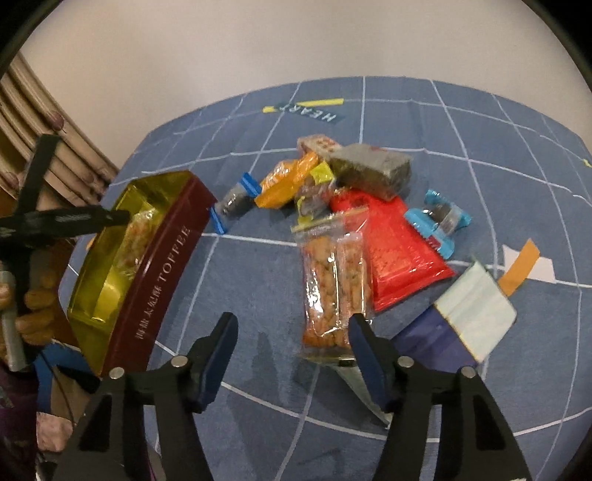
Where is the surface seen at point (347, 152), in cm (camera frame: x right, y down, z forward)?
(4.8, -8.8, 17.6)

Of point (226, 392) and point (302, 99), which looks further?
point (302, 99)

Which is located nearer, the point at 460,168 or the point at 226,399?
the point at 226,399

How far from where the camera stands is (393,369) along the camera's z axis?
0.068m

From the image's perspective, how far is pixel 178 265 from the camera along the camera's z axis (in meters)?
0.209

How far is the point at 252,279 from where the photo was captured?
0.186m

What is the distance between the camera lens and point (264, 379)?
0.480 ft

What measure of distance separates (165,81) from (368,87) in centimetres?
49.7

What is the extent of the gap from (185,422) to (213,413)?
0.130m

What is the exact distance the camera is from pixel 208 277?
0.202m

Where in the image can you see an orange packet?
[285,181]

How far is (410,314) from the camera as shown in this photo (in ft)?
0.443

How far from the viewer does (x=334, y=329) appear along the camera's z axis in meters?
0.131

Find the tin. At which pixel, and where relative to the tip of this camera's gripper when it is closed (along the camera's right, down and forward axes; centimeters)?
(155, 266), offset (-12.7, -2.7, 5.5)

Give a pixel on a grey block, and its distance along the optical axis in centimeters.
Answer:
(372, 172), 15.5 centimeters

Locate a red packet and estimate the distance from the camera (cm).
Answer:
(396, 244), 14.6 cm

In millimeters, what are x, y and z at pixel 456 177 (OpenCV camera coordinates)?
(159, -76, 168)

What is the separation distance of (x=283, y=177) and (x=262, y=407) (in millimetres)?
185

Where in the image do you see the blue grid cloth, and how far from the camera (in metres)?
(444, 126), 0.200 metres

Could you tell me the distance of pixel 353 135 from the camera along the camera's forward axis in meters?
0.232

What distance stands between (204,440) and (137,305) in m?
0.132

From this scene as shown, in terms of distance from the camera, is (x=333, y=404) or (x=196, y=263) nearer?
(x=333, y=404)
